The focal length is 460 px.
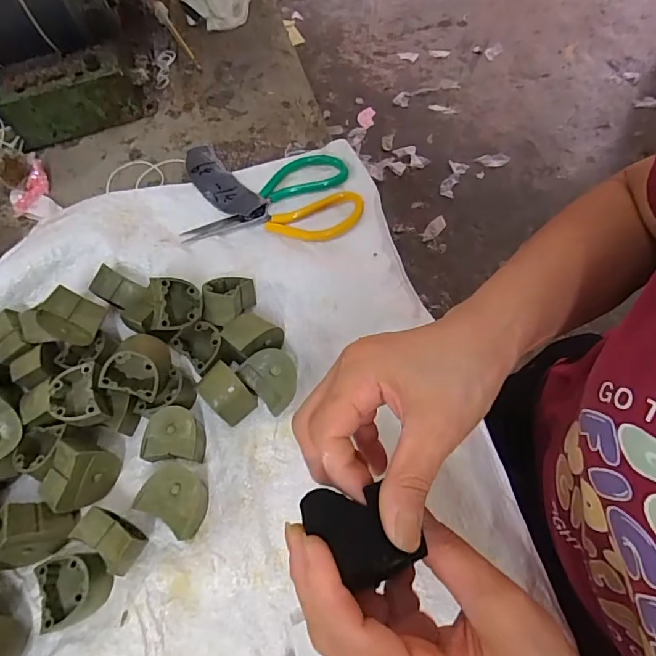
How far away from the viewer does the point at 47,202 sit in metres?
0.531

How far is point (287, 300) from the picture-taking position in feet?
1.454

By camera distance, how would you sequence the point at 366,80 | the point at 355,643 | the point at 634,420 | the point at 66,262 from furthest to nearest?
1. the point at 366,80
2. the point at 66,262
3. the point at 634,420
4. the point at 355,643

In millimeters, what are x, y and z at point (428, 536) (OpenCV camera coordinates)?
(48, 99, 225)

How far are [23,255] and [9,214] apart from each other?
13.3cm

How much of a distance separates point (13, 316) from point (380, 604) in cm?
40.1

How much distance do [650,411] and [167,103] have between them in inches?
24.05

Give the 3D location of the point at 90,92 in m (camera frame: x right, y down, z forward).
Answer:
(-0.283, -0.283, 0.539)

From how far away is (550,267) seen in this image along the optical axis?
275 mm

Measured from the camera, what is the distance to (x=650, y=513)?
20.2cm

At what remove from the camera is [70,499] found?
36.3 cm

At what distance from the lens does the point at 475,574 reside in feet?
0.692

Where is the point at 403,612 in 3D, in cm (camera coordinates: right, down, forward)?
(3.8, 14.2, 23.9)

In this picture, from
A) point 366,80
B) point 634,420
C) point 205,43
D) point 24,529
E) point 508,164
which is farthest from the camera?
point 366,80

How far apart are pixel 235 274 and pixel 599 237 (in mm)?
322

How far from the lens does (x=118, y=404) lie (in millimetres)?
389

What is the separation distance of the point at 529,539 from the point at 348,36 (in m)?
1.841

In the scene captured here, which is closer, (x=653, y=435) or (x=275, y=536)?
(x=653, y=435)

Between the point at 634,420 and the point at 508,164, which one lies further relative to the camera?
the point at 508,164

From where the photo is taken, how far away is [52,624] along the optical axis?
0.334 meters

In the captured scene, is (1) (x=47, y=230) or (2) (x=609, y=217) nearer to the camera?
(2) (x=609, y=217)

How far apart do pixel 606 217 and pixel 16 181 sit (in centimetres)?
61.9

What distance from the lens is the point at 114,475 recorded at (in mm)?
390
